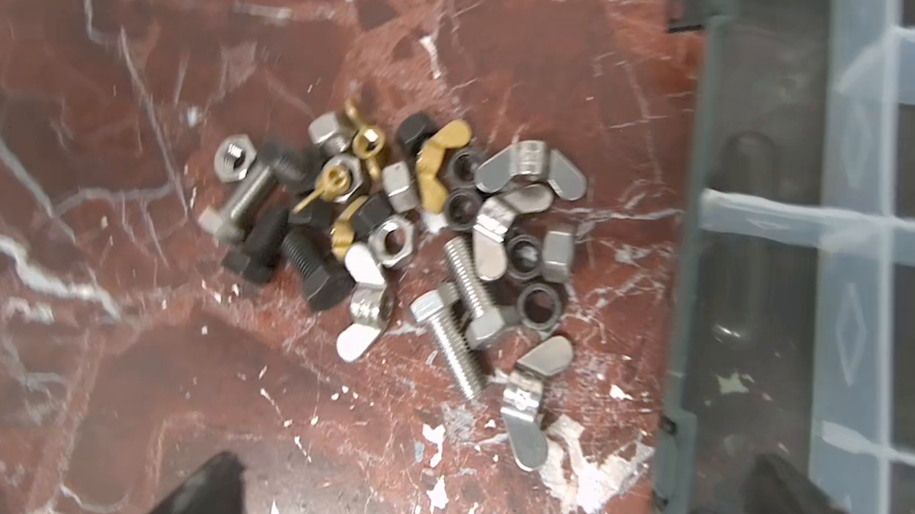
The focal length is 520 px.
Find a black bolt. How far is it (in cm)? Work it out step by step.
Position in the image: (327, 282)
Edge pixels: (298, 228), (337, 305)
Span in the image = sqrt((337 - 298)^2 + (305 - 228)^2) = 86 px
Actual span: about 4.5 cm
Distance = focal length * actual span / span in the image = 520 * 4.5 / 86 = 27.2 cm
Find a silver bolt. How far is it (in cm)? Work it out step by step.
Position in the image: (433, 304)
Edge pixels: (427, 293), (484, 385)
Span in the image = sqrt((484 - 427)^2 + (385 - 293)^2) = 108 px
Actual span: about 4.9 cm
Distance = focal length * actual span / span in the image = 520 * 4.9 / 108 = 23.6 cm
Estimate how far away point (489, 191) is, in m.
0.262
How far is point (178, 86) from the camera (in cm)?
33.1
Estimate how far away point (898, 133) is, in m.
0.245
